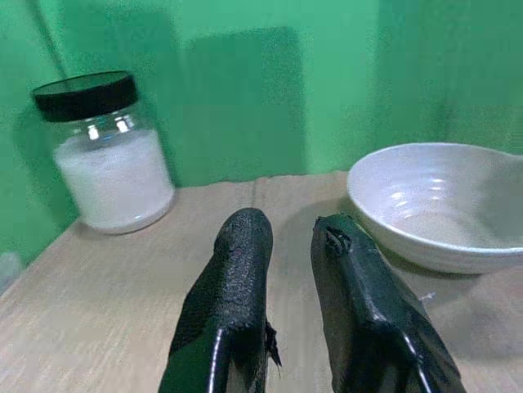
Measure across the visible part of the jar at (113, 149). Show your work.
Real size ≈ 10.5 cm
Opposite edges: (59, 168), (156, 135)
Size in the image = √((156 - 59)² + (168 - 135)²) = 102 px
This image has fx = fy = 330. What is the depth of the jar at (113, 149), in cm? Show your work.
Distance = focal length × real size / size in the image = 330 × 10.5 / 102 = 34.0 cm
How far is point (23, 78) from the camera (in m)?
0.337
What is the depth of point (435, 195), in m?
0.327
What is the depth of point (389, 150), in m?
0.336
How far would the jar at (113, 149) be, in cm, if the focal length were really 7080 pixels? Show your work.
Distance = focal length × real size / size in the image = 7080 × 10.5 / 102 = 728.8 cm
